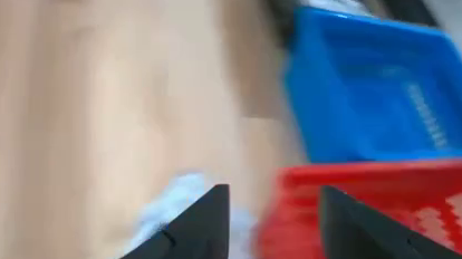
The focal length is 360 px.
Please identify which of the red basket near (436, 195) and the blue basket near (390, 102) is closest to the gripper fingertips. The red basket
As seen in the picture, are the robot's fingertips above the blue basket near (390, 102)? No
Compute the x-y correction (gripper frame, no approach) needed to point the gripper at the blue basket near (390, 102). Right 122 mm and down 28 mm
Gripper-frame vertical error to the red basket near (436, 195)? Down 68 mm
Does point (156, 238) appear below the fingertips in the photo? Yes
